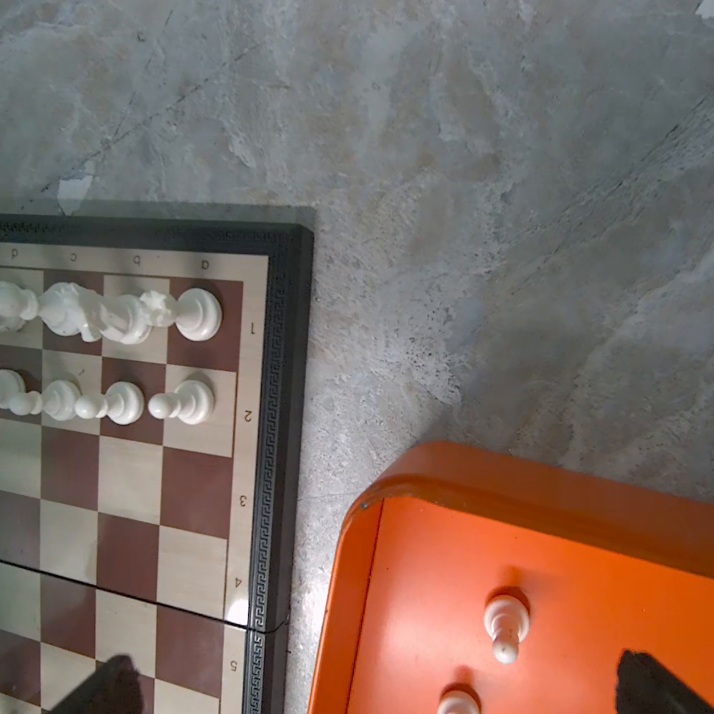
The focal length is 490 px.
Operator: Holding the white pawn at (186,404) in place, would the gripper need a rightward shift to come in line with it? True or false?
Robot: False.
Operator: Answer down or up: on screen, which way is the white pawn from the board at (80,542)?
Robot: Up.
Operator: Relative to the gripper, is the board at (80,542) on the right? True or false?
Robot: False.
